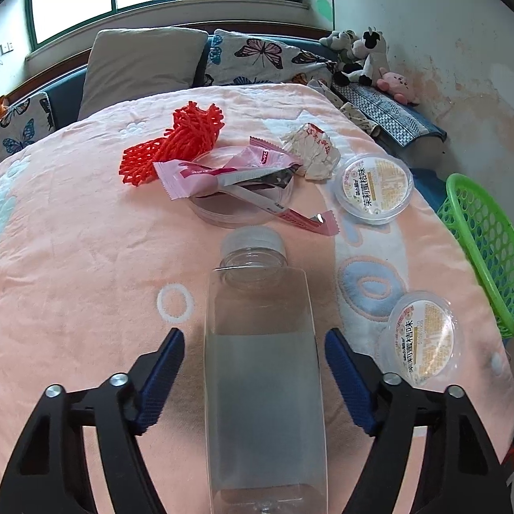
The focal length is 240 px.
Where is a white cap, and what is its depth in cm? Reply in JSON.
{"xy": [256, 236], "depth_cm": 13.5}
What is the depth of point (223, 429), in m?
0.084
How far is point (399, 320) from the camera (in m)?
0.124
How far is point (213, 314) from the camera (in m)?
0.111
